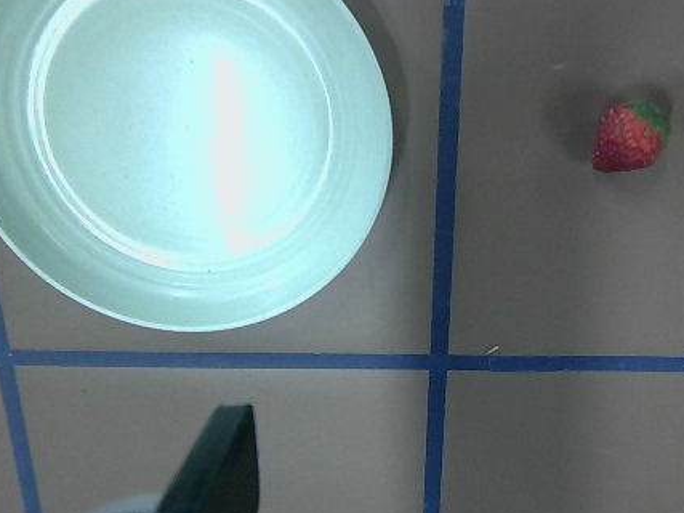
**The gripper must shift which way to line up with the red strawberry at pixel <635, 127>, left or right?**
I'd say right.

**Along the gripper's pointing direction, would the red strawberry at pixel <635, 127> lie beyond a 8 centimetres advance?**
Yep

